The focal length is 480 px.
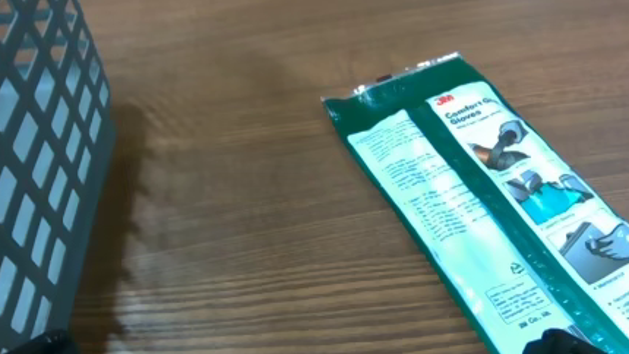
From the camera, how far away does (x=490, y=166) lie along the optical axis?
343 millimetres

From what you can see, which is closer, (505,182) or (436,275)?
(436,275)

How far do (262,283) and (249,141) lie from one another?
12.8 centimetres

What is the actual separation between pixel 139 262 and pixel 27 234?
100 mm

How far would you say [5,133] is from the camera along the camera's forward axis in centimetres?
22.1

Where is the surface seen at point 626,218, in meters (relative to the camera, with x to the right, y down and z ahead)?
(0.216, 0.029, 0.326)

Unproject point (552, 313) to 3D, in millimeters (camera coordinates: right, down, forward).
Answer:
(139, 80, 275)

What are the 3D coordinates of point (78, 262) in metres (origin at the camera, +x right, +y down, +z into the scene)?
(-0.153, 0.056, 0.304)

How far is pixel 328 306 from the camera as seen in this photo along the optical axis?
30.2 cm

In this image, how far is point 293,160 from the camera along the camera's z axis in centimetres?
37.6

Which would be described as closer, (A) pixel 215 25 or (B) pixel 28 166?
(B) pixel 28 166

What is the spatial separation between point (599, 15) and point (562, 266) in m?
0.297

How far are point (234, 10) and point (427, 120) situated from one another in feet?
0.839

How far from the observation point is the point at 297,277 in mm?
315

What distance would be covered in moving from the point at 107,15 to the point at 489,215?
1.473 feet

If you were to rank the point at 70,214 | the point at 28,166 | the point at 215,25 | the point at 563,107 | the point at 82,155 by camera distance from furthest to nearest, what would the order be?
the point at 215,25 > the point at 563,107 > the point at 82,155 > the point at 70,214 > the point at 28,166

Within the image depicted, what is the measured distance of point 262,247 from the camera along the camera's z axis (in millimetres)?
331

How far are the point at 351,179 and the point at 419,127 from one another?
6.6 cm

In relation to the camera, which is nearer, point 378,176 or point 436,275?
point 436,275

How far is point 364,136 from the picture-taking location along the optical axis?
371 millimetres

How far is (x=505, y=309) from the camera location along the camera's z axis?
278mm

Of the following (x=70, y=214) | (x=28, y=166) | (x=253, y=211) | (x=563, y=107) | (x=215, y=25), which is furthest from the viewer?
(x=215, y=25)

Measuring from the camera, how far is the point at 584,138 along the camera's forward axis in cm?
37.1
